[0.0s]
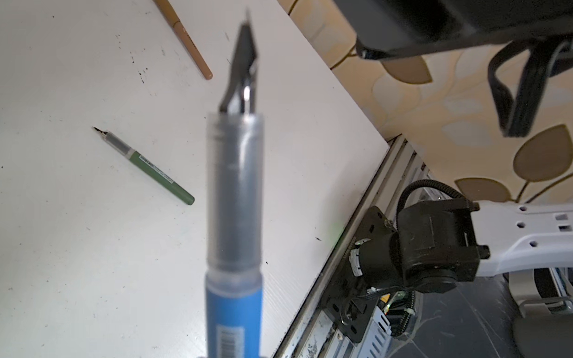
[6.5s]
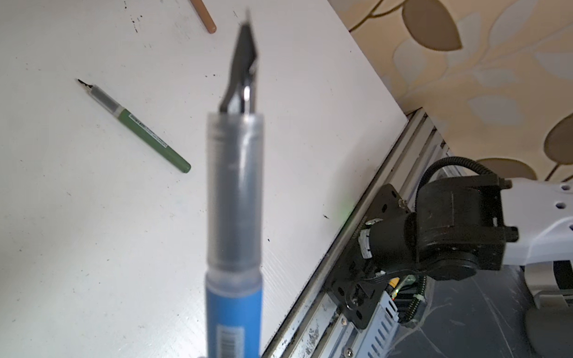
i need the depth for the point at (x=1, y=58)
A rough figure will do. 23 centimeters.
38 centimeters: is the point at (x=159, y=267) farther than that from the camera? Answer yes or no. No.
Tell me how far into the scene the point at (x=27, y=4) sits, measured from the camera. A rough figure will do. 25 centimeters.
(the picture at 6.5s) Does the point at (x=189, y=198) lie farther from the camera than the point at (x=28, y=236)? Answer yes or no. Yes.
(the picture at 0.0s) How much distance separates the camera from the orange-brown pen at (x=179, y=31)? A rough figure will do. 41 centimeters.
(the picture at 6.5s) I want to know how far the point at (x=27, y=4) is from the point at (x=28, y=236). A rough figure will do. 20 centimeters.
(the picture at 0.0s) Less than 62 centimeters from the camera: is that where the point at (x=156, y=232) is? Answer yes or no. Yes.
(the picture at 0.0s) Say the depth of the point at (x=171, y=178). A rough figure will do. 33 centimeters.
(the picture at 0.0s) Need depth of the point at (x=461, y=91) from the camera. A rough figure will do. 61 centimeters.
